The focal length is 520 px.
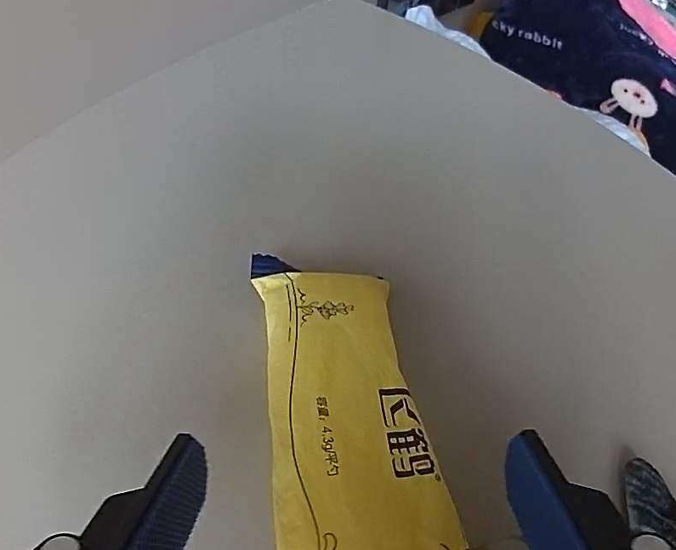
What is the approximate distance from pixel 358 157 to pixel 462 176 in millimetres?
48

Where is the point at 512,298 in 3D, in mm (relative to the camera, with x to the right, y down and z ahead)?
(66, 8, 192)

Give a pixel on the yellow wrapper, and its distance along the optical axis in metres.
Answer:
[366,489], 0.107 metres

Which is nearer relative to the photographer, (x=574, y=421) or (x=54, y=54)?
(x=574, y=421)

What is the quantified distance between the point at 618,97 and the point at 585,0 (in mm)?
107

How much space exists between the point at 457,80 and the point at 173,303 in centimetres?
21.0

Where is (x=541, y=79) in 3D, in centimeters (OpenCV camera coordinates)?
(18.8, -18.7, 44.5)

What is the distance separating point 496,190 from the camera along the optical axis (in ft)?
0.75

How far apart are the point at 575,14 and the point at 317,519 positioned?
49.5cm

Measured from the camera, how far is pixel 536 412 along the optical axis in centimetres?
16.3

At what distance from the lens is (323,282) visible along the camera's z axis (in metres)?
0.16

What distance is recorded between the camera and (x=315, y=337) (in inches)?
5.49

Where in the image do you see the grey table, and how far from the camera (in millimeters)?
(34, 259), 172 millimeters

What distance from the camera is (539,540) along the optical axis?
0.279ft

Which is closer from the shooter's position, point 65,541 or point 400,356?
point 65,541

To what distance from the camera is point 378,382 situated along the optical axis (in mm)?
129

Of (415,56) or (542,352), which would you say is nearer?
(542,352)

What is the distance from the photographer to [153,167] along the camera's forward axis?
0.681 ft

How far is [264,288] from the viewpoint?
0.16m
